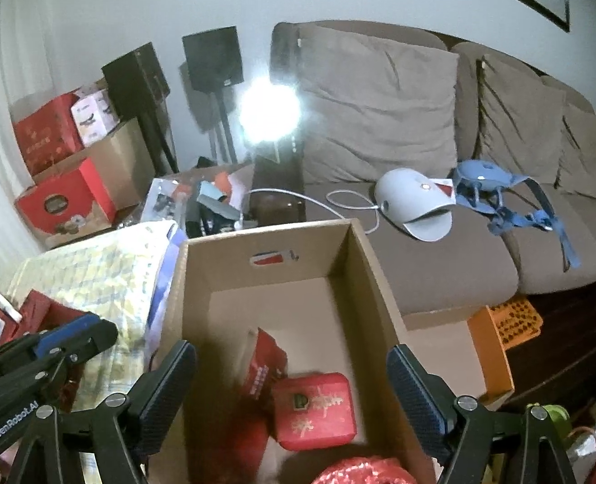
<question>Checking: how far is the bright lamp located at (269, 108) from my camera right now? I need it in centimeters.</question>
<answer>53 cm</answer>
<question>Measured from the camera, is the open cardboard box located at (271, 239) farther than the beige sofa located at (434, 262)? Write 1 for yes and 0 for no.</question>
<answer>0</answer>
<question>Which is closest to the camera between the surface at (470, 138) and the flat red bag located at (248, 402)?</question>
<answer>the flat red bag located at (248, 402)</answer>
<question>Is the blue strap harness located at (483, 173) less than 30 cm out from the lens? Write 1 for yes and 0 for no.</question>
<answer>0</answer>
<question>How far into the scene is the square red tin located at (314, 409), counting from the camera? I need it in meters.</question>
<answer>0.23 m</answer>
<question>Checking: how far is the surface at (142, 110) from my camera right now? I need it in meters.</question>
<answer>0.71 m</answer>
